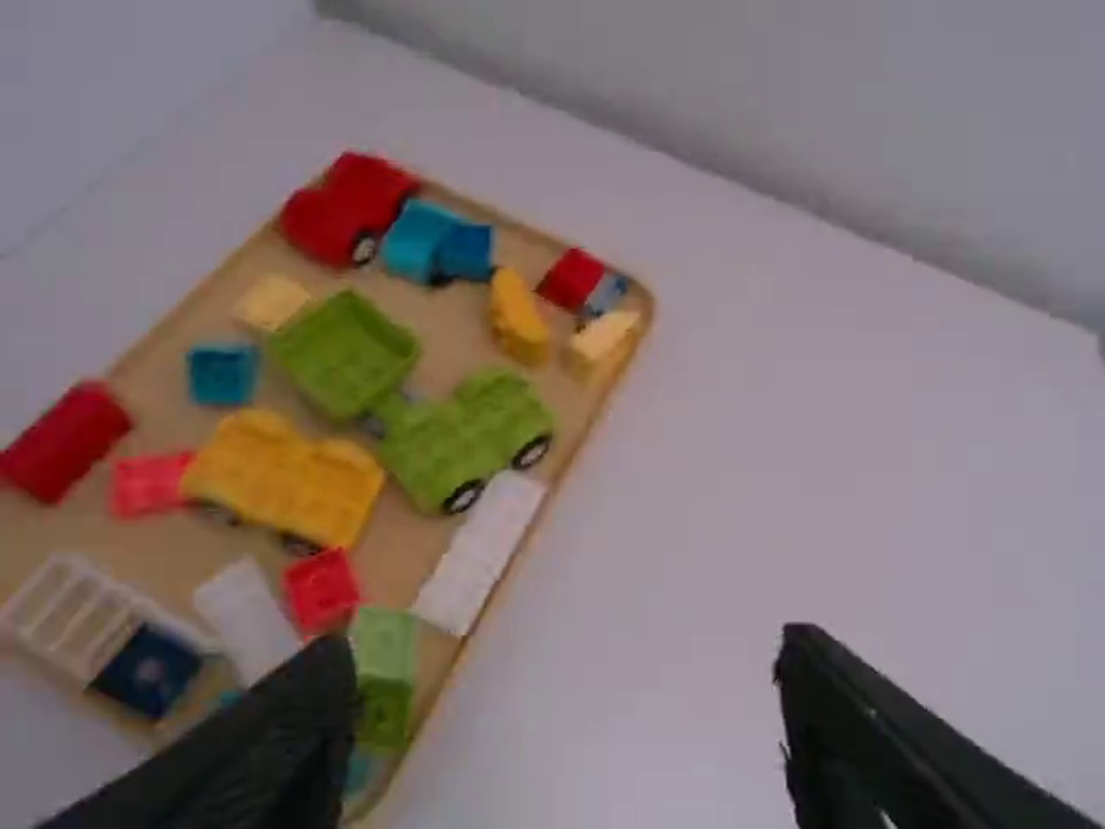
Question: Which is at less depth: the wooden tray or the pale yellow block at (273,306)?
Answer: the wooden tray

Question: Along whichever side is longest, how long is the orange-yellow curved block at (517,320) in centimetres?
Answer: 6.6 cm

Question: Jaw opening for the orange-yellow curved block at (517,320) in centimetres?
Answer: 3.1 cm

